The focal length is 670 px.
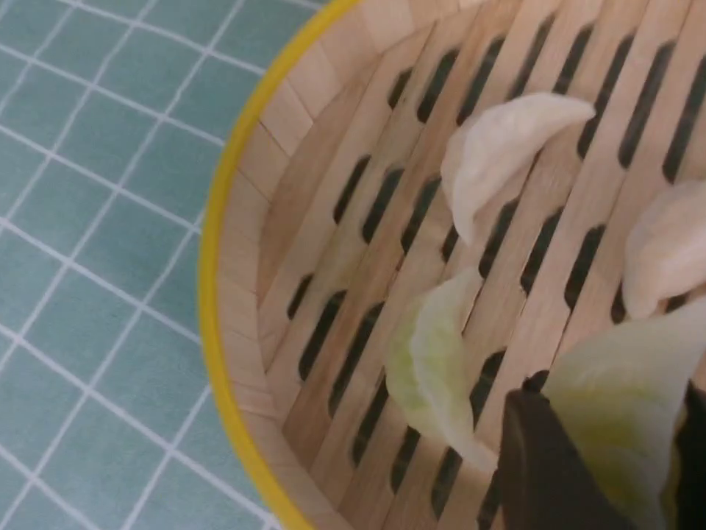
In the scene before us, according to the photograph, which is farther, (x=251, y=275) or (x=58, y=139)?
(x=58, y=139)

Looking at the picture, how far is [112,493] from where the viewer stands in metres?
0.258

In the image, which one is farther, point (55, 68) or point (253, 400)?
point (55, 68)

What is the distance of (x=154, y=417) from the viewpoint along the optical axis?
0.868 ft

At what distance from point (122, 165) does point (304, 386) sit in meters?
0.160

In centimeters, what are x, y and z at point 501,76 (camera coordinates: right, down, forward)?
(5.4, -6.8, 24.6)

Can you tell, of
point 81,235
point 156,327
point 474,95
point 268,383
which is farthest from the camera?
point 81,235

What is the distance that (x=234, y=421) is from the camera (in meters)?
0.189

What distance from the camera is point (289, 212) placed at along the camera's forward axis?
0.802 ft

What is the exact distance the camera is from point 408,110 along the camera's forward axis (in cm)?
24.8

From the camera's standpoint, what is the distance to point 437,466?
0.661ft

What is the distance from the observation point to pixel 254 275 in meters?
0.235

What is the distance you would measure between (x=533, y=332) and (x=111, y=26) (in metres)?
0.278

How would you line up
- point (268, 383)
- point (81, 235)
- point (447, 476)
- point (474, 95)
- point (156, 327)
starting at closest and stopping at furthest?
point (447, 476), point (268, 383), point (474, 95), point (156, 327), point (81, 235)

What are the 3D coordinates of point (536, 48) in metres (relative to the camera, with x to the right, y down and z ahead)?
(0.067, -0.079, 0.247)

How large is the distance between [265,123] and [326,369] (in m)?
0.086

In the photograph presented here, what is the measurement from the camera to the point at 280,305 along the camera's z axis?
9.20 inches

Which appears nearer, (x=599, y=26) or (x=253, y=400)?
(x=253, y=400)

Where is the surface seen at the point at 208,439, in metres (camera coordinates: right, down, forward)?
(-0.056, 0.067, 0.255)

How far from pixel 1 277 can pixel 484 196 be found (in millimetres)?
231

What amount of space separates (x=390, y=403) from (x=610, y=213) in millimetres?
94

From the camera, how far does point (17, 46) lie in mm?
371

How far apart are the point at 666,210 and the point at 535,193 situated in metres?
0.040
